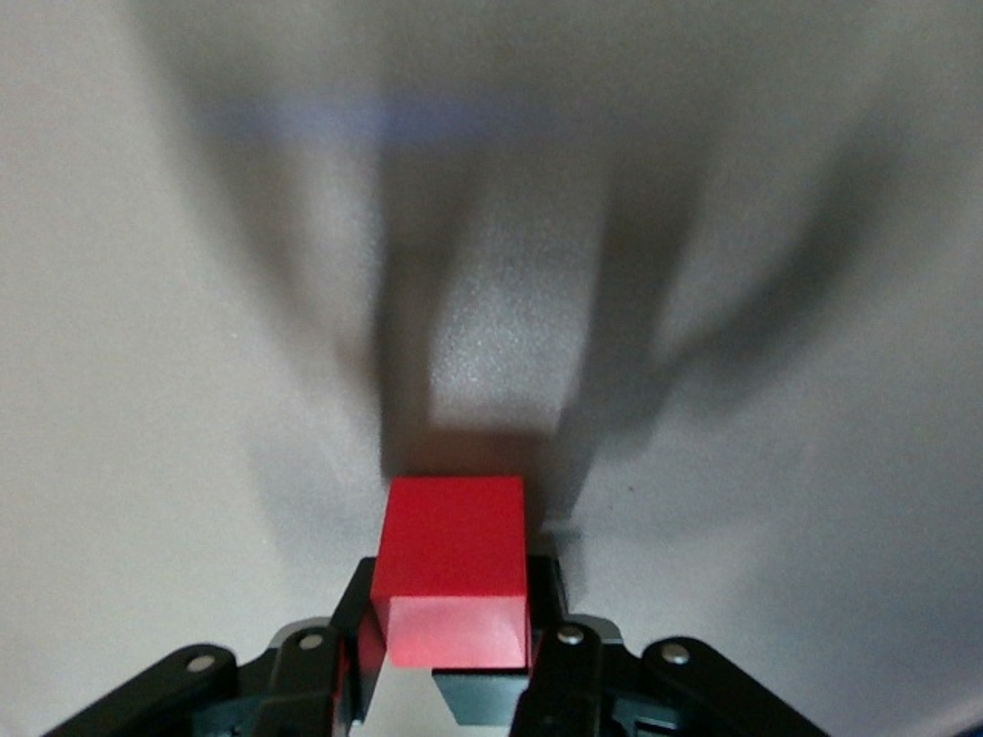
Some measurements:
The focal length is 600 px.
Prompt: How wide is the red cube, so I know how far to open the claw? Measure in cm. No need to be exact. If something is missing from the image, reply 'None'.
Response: Around 3 centimeters across.

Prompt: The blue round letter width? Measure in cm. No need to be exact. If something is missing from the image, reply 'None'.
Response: None

